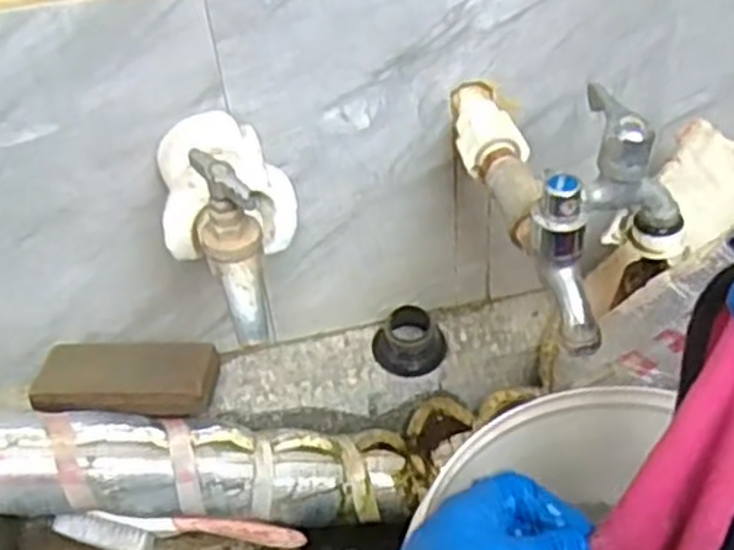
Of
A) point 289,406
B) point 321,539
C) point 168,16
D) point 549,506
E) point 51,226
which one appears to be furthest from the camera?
point 321,539

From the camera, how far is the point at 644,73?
0.611 m

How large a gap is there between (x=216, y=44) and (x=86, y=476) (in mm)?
294

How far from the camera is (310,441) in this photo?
661 mm

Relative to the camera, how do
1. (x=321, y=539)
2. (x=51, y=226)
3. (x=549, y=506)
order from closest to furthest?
1. (x=549, y=506)
2. (x=51, y=226)
3. (x=321, y=539)

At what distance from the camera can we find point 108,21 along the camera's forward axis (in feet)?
1.681

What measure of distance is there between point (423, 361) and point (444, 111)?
19.6 centimetres

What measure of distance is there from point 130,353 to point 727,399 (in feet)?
1.414

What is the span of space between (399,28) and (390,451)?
12.19 inches

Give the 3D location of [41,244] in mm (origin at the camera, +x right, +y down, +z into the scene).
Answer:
(-216, -20, 609)

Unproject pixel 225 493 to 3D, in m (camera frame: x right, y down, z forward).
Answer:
(-0.099, 0.153, 0.639)

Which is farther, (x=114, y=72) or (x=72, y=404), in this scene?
(x=72, y=404)

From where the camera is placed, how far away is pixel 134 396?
0.631m

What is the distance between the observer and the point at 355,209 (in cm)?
63.9

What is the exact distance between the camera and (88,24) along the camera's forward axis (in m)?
0.510

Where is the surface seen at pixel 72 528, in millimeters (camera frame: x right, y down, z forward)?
(-212, 183, 660)

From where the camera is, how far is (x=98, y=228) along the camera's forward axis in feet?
1.995

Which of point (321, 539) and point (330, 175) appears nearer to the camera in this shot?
point (330, 175)

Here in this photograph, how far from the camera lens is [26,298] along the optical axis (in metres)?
0.636

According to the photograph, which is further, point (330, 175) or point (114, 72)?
point (330, 175)

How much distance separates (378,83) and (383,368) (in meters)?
0.223

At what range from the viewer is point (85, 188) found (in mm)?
586

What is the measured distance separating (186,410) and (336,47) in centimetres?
26.5
